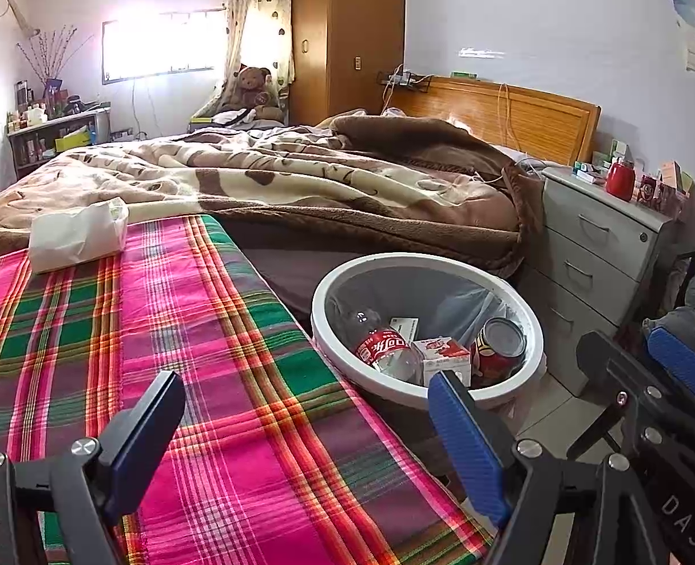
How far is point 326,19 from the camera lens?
1.705 metres

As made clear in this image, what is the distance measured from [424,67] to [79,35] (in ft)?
8.136

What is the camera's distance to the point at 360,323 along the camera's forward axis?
367 millimetres

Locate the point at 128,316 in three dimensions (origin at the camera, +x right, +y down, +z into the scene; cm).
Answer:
(-20.8, 3.4, 29.1)

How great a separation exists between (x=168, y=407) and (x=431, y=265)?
390 mm

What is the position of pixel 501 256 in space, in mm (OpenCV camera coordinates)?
(369, -60, 782)

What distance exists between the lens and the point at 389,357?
1.040ft

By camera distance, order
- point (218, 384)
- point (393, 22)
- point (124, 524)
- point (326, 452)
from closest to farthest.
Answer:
point (124, 524)
point (326, 452)
point (218, 384)
point (393, 22)

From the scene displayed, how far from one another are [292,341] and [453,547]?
20.6 cm

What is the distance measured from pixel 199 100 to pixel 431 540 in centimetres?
285.1

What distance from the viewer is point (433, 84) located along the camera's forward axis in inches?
66.76

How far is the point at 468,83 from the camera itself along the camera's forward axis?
148.3 cm

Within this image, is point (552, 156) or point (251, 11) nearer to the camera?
point (552, 156)

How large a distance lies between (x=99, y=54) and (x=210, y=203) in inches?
93.81

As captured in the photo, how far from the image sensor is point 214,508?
157mm

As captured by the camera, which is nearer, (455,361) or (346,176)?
(455,361)

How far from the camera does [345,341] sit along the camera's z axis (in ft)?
1.185

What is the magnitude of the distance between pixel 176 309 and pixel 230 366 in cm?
9.6

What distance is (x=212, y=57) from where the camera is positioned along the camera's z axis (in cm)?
213.5

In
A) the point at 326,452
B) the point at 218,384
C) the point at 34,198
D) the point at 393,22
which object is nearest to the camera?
the point at 326,452

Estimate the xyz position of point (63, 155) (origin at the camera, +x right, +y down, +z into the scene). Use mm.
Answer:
(-1271, -590, 1136)

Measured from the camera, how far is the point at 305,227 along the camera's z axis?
2.023 feet
